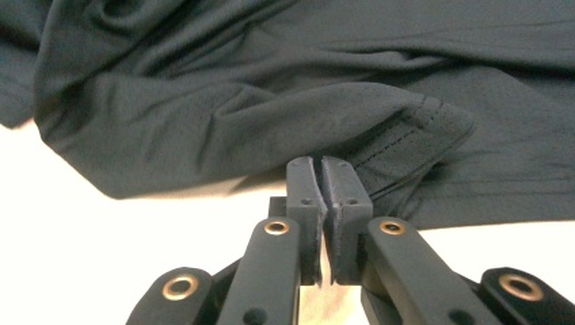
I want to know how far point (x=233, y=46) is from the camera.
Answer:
16.2 cm
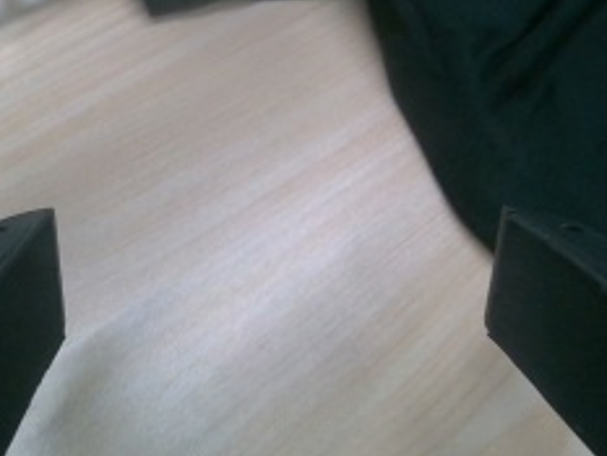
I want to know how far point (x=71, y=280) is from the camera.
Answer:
12.3 cm
